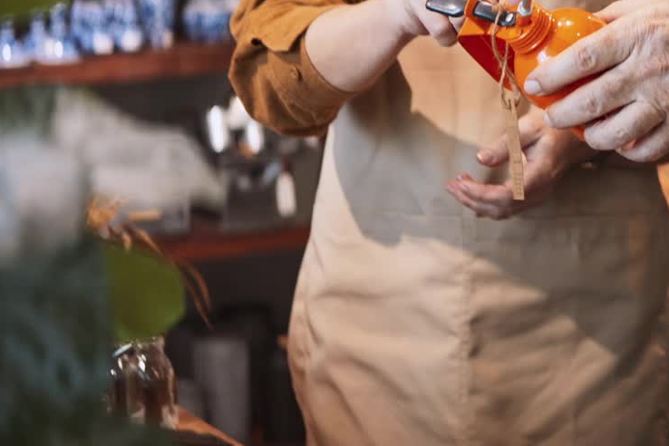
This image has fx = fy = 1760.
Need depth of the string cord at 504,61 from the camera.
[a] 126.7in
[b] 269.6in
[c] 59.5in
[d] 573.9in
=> c
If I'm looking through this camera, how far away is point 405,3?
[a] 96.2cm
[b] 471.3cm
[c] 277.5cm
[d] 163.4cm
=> d
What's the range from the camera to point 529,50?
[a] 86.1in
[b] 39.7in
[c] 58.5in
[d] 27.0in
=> c
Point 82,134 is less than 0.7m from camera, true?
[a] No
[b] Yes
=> a
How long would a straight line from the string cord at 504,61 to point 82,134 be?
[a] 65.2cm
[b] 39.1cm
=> a
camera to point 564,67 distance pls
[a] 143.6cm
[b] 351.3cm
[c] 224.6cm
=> a
